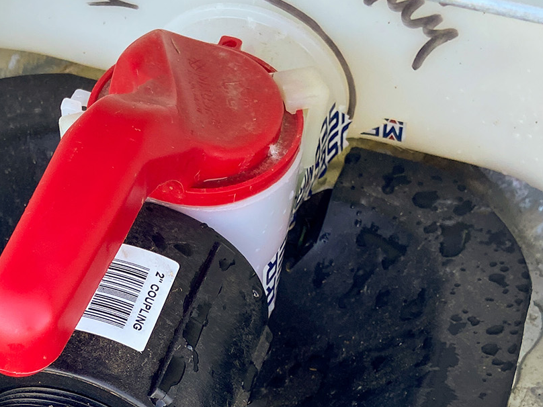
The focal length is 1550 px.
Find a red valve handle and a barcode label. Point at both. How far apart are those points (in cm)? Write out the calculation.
Red valve handle: pixel (117, 172), depth ≈ 41.8 cm
Barcode label: pixel (130, 297), depth ≈ 43.8 cm
Offset across the image ≈ 3.2 cm
Depth offset = 43.8 − 41.8 = 2.0 cm
Total distance = √(offset across the image² + depth offset²) = √(3.2² + 2.0²) = 3.8 cm
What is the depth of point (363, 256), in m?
0.539
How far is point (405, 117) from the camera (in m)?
0.541
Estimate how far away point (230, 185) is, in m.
0.464
